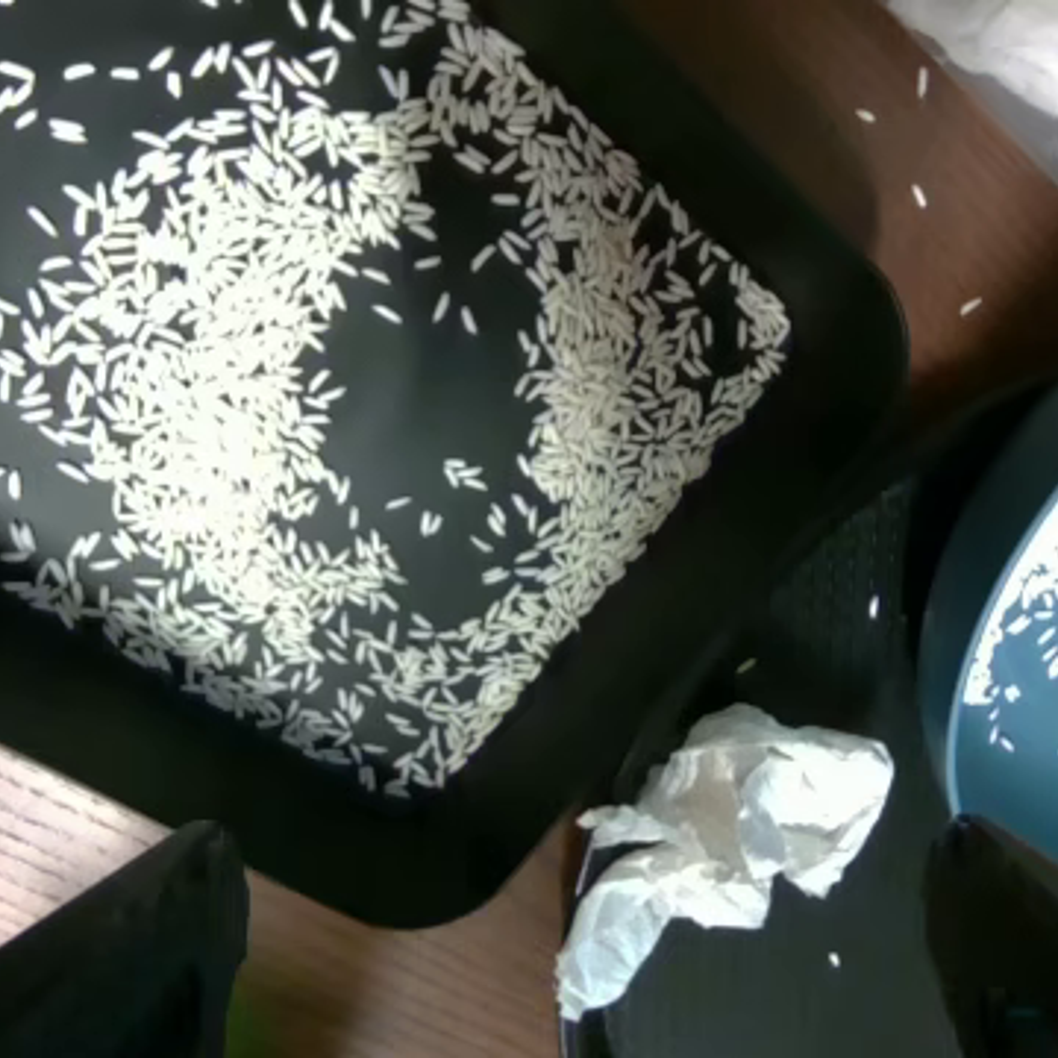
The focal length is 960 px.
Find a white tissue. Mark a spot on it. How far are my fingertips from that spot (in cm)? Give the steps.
Where the fingertips would meet: pixel (579, 872), depth ≈ 9.5 cm
White tissue: pixel (762, 803), depth ≈ 24.0 cm
Forward = object depth - fingertip depth = 24.0 - 9.5 = 14.5 cm
Right of the fingertips ≈ 4.4 cm
Down from the fingertips ≈ 3.4 cm
Distance = √(forward² + right² + down²) = √(14.5² + 4.4² + 3.4²) = 15.5 cm
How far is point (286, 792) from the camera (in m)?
0.237
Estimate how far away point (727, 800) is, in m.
0.241
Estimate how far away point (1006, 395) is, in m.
0.248
